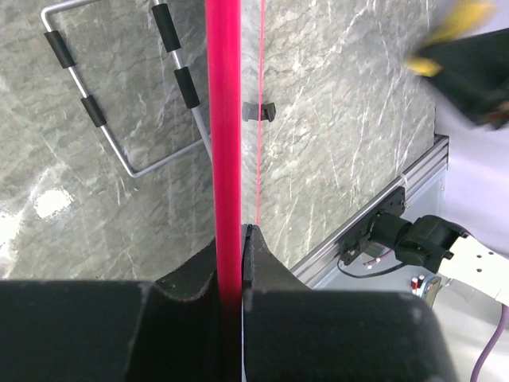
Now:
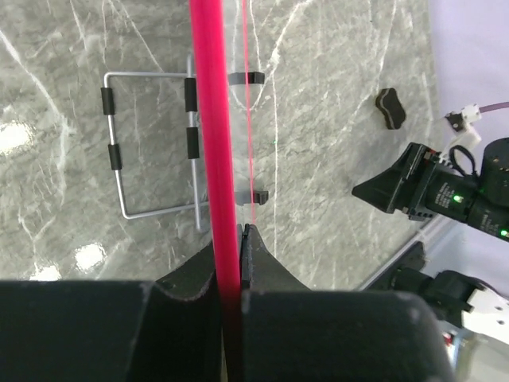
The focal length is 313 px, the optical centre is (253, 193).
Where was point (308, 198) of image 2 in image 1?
[287, 129]
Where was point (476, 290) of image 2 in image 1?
[459, 238]
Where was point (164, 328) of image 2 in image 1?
on the gripper
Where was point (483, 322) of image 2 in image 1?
[460, 267]
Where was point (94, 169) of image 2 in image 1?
[0, 64]
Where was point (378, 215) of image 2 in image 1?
[362, 155]
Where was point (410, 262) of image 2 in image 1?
[390, 207]
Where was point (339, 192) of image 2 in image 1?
[322, 126]
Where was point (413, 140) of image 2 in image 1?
[407, 72]
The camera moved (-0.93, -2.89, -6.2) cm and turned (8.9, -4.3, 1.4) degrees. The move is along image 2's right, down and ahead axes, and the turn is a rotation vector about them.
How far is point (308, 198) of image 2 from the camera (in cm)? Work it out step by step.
Same point in image 1: (287, 129)
Lens distortion: small
Corrected for the turn = (287, 129) rotated by (-8.9, 4.3, -1.4) degrees = (309, 177)
Disparity in y = 177 - 198 = -21 px
Pixels from centre = 177 - 193 = -16 px
Depth = (focal length × move down - pixels from centre × move ahead) / disparity = (313 × (-2.89) - (-16) × (-6.2)) / (-21) = (-904.57 - 99.2) / (-21) = -1003.77 / (-21) = 47.8 cm
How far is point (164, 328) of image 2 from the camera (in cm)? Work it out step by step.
Same point in image 1: it moves with the camera, so can't triangulate
Depth by eye ≈ 4.2 cm
